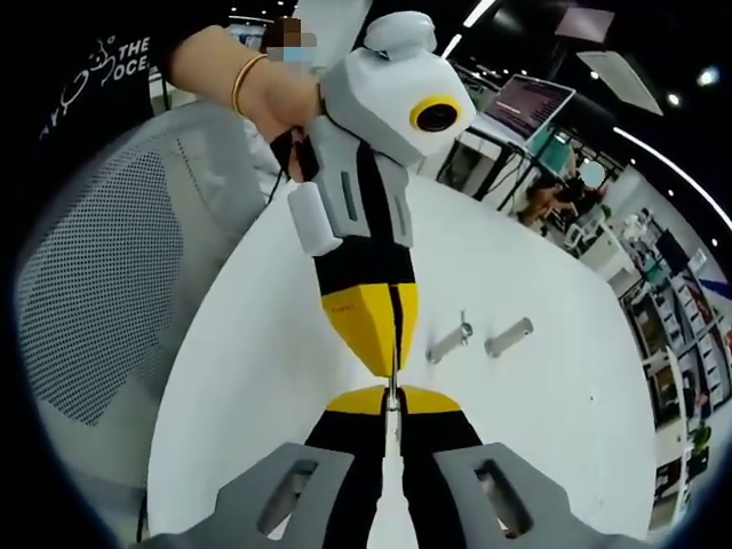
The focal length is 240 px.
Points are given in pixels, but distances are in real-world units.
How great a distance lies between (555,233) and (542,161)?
40.16 inches

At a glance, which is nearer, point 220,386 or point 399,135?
point 399,135

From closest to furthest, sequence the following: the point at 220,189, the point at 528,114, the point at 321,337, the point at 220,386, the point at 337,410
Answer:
1. the point at 337,410
2. the point at 220,386
3. the point at 321,337
4. the point at 220,189
5. the point at 528,114

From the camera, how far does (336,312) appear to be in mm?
106

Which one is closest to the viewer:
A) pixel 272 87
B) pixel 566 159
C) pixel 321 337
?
pixel 272 87

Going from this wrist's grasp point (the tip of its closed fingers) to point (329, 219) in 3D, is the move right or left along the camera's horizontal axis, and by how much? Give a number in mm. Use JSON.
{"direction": "left", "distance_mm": 25}

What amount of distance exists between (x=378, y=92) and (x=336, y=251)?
76 millimetres

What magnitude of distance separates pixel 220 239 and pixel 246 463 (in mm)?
252

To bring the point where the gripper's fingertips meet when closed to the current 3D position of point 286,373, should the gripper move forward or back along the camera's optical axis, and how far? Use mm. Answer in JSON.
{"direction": "forward", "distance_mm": 56}

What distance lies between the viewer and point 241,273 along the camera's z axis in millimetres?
223

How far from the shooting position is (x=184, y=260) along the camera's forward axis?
21.0 centimetres

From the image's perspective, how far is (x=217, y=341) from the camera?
0.173 m

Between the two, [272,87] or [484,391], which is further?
[484,391]

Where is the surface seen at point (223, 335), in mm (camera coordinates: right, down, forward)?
(-140, 50, 179)

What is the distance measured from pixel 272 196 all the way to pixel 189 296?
0.179m

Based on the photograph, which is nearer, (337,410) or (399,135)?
(337,410)

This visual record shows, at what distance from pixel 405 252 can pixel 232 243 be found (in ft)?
0.809

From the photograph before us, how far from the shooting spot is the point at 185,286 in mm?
216

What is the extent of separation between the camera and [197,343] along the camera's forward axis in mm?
163

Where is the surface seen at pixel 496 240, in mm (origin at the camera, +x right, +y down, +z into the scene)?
(235, -79, 452)

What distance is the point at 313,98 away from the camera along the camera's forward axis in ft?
0.326

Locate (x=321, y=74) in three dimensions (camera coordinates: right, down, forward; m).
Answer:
(-0.034, -0.115, 0.097)

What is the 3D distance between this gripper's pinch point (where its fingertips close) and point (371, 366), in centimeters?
2.6

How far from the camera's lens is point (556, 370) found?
0.935ft

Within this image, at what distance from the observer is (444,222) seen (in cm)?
41.8

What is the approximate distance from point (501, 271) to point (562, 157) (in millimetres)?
1608

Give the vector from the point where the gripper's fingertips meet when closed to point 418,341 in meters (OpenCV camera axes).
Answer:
(0.034, 0.003, 0.120)
